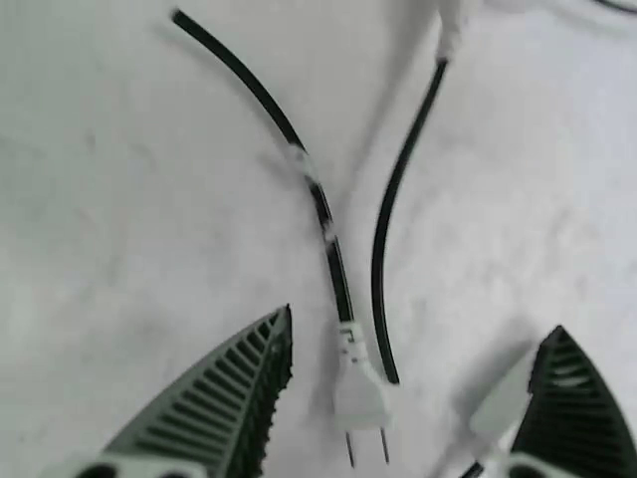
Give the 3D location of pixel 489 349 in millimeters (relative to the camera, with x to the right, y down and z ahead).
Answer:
(69, 44, 183)

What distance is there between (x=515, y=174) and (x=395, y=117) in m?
0.06

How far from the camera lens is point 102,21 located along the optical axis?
5.97 inches

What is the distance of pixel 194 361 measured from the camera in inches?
6.22

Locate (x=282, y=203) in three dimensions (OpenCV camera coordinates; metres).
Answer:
(-0.013, -0.013, 0.164)

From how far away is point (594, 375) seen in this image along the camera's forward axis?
92 mm

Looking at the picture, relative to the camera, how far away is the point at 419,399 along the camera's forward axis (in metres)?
0.18

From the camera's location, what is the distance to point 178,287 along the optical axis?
0.514 feet

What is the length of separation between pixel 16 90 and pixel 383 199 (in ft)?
0.42

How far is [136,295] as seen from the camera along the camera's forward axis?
15.4cm

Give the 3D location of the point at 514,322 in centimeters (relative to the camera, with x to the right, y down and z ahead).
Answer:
(8.0, 3.4, 18.6)

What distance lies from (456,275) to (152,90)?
0.433 ft

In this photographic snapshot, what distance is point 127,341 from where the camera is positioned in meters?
0.15

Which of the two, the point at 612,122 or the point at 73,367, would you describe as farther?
the point at 612,122

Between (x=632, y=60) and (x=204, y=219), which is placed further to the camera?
(x=632, y=60)

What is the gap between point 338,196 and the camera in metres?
0.17

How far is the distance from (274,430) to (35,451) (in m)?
0.08

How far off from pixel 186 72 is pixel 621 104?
0.18 metres

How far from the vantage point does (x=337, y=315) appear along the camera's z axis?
0.554 feet

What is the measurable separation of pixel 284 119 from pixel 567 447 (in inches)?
5.05

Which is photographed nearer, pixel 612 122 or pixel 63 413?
pixel 63 413
